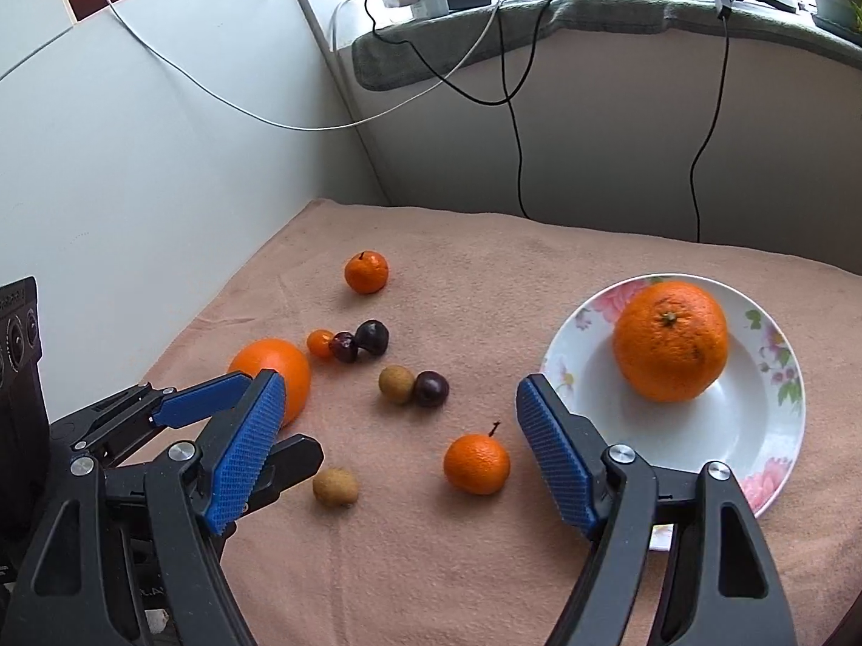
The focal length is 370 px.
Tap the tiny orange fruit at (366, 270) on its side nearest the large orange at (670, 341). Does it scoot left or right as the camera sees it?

left

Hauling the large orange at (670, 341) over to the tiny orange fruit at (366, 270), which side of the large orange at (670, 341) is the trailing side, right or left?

right

